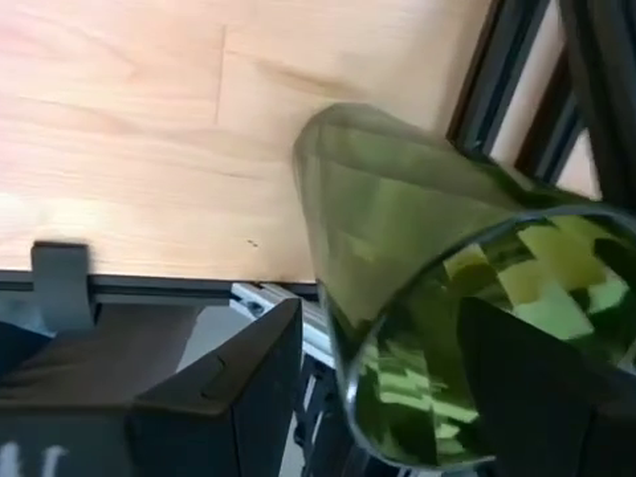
Depth-wise, the point at (563, 179) exceeds the point at (278, 51) by 5.1 centimetres.
Depth-wise, the point at (312, 21) exceeds the point at (259, 351) by 12.7 centimetres.
Depth-wise, the point at (477, 343) exceeds the point at (531, 400) by 2.0 centimetres.
The actual distance between the point at (504, 375) and the point at (278, 51) is close to 18.0 centimetres.
The vector from the point at (312, 21) to the point at (531, 400) has a length of 18.8 centimetres.
